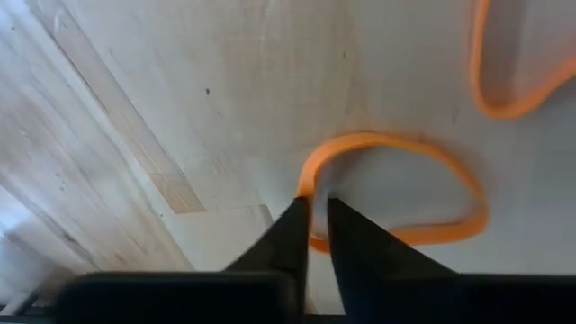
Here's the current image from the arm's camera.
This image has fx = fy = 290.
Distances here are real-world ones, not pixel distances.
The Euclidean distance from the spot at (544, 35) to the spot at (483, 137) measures 1.0 in.
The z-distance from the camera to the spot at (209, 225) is 4.8 in.
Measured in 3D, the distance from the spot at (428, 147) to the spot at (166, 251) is 4.9 in.
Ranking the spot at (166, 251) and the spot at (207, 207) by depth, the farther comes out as the spot at (166, 251).
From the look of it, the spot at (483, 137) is 3.0 in from the camera.
